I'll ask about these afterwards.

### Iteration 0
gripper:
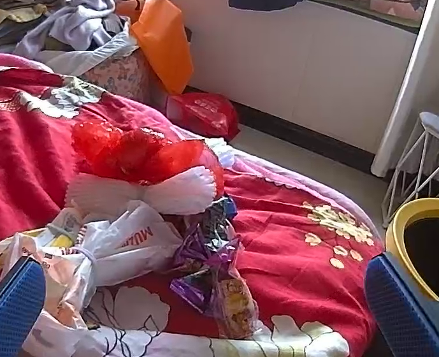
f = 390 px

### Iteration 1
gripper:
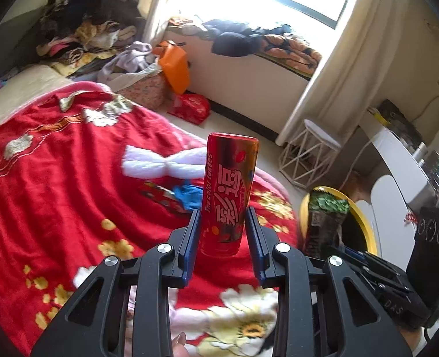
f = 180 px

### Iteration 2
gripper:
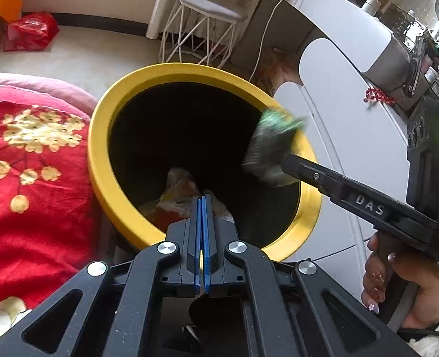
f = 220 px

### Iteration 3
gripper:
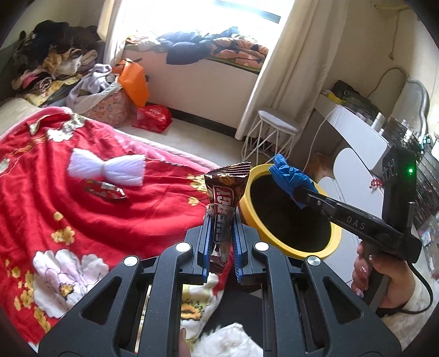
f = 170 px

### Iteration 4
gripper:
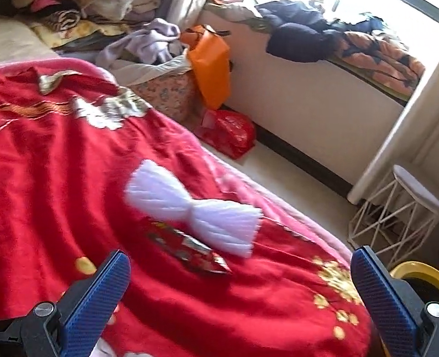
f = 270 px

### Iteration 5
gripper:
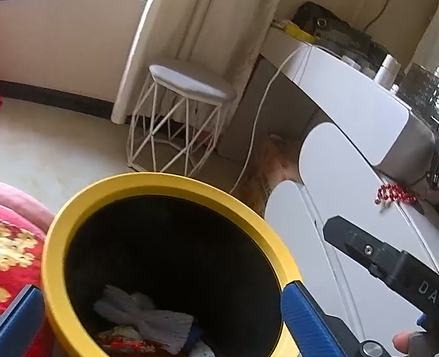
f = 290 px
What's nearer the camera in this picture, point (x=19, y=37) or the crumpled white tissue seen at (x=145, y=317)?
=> crumpled white tissue seen at (x=145, y=317)
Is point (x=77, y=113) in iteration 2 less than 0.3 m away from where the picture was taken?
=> Yes
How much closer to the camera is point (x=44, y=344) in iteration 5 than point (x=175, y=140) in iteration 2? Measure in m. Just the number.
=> 0.19
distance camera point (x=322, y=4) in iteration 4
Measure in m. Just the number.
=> 1.38
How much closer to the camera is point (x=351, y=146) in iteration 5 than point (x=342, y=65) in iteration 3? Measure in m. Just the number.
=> 0.30
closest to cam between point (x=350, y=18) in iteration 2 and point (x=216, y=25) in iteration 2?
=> point (x=350, y=18) in iteration 2
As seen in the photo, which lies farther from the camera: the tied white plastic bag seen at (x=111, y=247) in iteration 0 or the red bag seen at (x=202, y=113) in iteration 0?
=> red bag
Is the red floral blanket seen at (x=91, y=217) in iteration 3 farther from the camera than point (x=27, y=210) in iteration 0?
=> No
